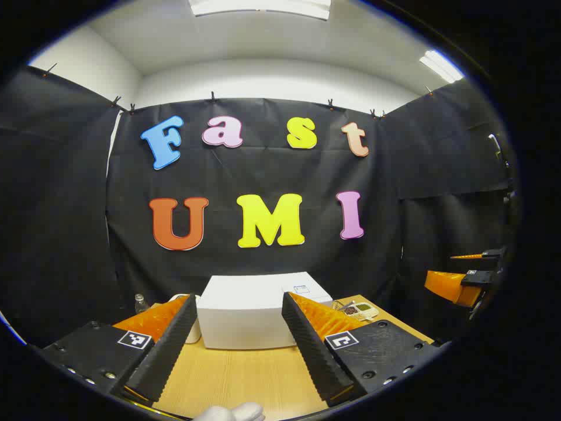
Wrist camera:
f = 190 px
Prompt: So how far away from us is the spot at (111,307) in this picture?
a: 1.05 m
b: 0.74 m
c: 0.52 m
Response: c: 0.52 m

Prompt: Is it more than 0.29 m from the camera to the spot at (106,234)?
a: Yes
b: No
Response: a: Yes

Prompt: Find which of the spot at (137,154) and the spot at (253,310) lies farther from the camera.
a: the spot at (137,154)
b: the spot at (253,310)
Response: a: the spot at (137,154)

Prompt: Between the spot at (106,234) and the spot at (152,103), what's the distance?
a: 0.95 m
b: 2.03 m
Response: a: 0.95 m

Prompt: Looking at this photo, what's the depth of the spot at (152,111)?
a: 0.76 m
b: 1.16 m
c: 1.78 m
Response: a: 0.76 m

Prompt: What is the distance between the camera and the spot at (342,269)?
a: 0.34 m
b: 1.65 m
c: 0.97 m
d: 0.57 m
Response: c: 0.97 m

